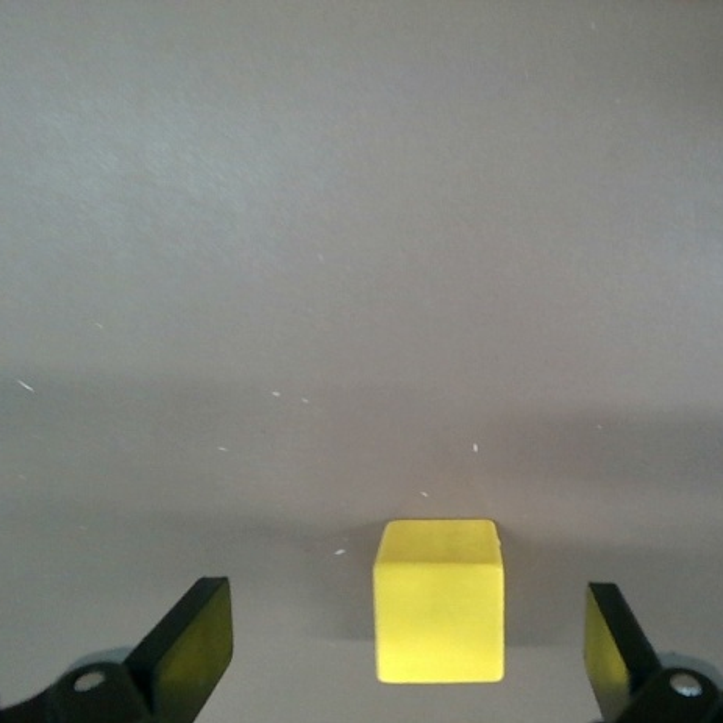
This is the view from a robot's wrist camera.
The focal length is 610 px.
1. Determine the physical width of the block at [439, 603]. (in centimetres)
4.9 centimeters
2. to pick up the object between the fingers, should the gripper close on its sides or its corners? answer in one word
sides
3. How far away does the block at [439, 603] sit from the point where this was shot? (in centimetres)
22.7 centimeters
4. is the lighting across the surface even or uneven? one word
uneven
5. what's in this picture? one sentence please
a yellow block sits on a plain grey surface between the two black fingers of an open gripper.
